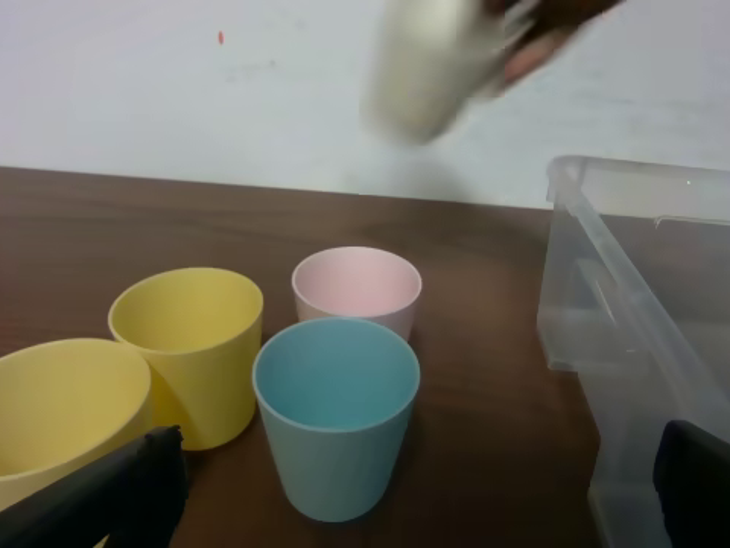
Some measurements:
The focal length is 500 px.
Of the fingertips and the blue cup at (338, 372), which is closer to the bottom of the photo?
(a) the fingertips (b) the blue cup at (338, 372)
a
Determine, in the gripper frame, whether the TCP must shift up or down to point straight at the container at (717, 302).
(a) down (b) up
a
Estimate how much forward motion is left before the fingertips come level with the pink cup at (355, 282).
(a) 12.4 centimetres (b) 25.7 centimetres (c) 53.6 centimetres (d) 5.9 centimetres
b
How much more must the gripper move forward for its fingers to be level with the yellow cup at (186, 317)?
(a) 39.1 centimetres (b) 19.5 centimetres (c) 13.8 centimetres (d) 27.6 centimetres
b
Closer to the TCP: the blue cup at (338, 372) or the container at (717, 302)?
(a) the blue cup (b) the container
a
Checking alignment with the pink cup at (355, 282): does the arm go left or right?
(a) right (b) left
b
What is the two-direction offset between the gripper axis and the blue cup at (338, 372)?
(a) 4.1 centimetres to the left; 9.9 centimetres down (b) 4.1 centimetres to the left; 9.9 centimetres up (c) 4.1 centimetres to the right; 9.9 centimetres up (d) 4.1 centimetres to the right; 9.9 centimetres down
a
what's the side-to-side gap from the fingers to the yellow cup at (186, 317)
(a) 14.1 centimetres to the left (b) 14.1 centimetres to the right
a
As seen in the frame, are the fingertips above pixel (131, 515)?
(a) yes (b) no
a
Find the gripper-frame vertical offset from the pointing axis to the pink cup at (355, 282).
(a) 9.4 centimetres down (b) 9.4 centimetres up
a
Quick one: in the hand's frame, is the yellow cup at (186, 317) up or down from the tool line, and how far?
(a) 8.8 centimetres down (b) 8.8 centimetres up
a
